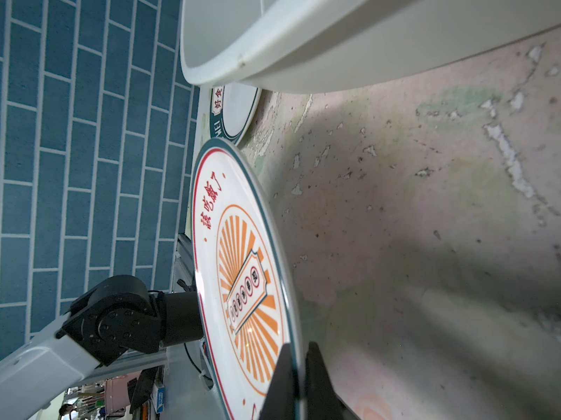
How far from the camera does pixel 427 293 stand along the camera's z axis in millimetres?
109

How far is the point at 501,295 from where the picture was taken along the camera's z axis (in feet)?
0.282

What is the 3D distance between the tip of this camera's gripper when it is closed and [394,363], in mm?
66

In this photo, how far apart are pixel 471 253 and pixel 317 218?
0.102m

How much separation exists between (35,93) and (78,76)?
73 millimetres

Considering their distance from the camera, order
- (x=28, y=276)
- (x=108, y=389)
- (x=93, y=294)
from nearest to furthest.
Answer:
(x=93, y=294), (x=28, y=276), (x=108, y=389)

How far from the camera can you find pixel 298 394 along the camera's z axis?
72 millimetres

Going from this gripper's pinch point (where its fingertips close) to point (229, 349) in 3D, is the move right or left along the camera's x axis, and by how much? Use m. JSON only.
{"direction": "left", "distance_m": 0.043}

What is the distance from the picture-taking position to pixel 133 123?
543mm

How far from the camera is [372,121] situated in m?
0.146

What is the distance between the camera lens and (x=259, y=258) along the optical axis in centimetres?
12.5

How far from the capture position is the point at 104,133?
20.39 inches

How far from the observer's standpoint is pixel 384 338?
126 millimetres

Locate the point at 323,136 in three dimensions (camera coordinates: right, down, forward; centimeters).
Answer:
(3.4, -5.3, 18.4)

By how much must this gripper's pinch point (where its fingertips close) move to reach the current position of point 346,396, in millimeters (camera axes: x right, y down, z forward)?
(37, 57, 52)

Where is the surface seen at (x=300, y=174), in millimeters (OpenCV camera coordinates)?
(18, -28, 205)

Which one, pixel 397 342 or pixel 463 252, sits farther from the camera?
pixel 397 342

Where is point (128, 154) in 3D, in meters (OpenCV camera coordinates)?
(-0.328, -0.112, 0.543)

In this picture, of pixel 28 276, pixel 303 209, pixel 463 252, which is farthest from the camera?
pixel 28 276

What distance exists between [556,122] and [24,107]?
0.680m

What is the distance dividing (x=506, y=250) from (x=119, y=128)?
2.101 ft

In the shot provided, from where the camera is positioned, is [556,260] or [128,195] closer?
[556,260]

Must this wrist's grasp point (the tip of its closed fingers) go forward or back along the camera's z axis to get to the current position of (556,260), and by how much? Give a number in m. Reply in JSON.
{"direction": "back", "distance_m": 0.017}

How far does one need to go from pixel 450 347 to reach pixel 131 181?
0.619 meters

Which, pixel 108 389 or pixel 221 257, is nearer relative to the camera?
pixel 221 257

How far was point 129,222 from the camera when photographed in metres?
0.560

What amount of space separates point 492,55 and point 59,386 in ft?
1.306
